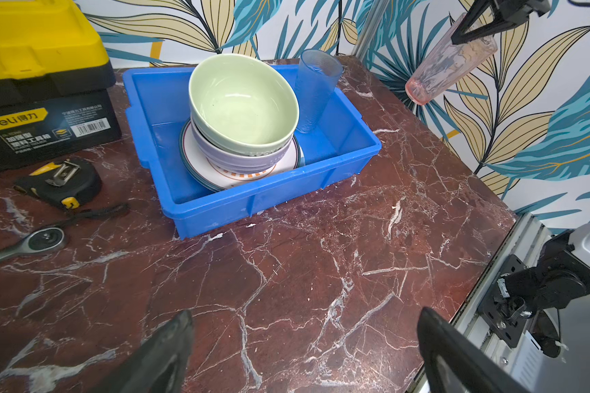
Which side edge of the image is the tape measure @ (65, 184) not nearer to than the bluish tumbler @ (311, 87), right or left?
right
Once the photo is flipped left to right, which side of the frame holds the tape measure @ (65, 184), right or left?
right
